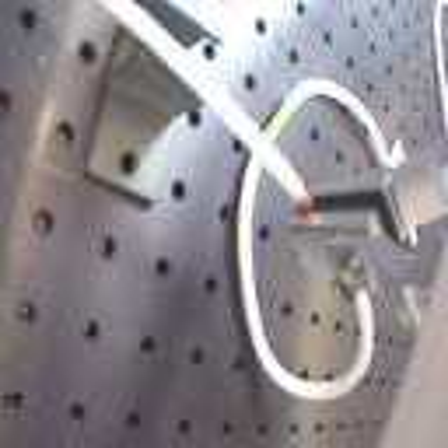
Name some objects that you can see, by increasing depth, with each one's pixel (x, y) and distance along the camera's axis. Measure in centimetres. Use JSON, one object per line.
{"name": "metal plate", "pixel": [120, 320], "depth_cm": 13.2}
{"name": "white cable", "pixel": [309, 89], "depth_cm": 18.7}

